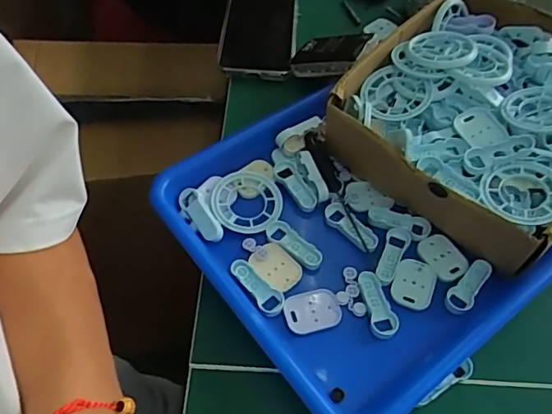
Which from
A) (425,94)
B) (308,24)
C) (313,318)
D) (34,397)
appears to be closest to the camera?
(34,397)

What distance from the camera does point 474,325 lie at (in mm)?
354

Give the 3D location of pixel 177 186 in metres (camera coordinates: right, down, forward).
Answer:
(-0.080, -0.017, 0.418)

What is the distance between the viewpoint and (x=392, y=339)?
0.36 metres

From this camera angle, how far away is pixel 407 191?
0.40 meters

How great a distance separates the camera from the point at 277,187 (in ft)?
1.43

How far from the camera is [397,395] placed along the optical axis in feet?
1.07

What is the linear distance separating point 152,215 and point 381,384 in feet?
1.45

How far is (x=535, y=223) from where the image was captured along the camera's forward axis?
342 mm

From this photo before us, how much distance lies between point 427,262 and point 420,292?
0.086 ft

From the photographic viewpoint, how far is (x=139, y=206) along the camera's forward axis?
0.69 meters

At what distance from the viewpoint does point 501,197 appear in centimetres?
36.3

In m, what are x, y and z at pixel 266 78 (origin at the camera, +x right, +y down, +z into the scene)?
(-0.010, -0.131, 0.524)

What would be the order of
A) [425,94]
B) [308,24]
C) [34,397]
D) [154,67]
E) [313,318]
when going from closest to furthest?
[34,397]
[313,318]
[425,94]
[308,24]
[154,67]

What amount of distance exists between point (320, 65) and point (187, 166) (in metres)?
0.17

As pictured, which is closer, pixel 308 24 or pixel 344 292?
pixel 344 292

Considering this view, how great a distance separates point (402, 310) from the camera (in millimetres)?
377

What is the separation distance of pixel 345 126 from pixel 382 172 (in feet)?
0.15

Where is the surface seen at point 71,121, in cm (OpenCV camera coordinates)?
(-10.8, -4.5, 27.2)

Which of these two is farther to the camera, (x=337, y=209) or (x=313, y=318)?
(x=337, y=209)

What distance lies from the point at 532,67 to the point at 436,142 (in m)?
0.11

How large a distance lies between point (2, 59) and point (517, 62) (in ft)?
1.26
